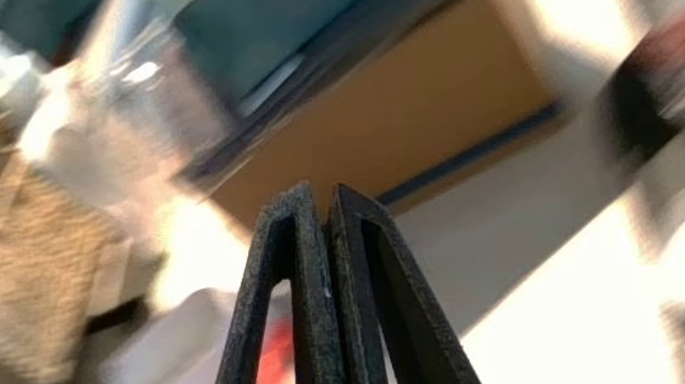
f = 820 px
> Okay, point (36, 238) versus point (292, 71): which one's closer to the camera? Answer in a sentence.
It looks like point (292, 71) is nearer.
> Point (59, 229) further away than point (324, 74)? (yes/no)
Yes.
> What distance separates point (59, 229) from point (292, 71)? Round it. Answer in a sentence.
I'd say 40 cm.
